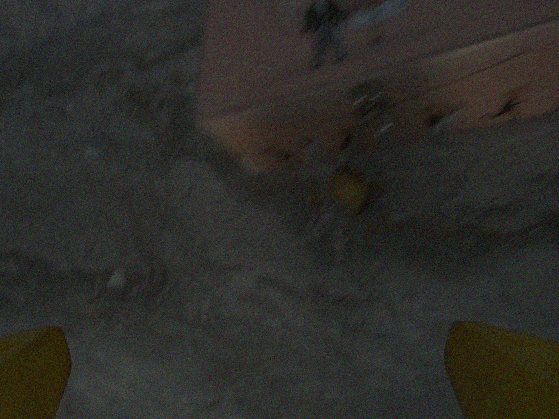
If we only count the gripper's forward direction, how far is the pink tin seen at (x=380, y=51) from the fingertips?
6.9 inches
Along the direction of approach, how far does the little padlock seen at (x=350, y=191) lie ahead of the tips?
7.0 inches
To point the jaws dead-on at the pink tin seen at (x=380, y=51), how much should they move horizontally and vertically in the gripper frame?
Right: 3.0 inches / up: 2.1 inches
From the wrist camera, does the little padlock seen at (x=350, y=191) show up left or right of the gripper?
Right
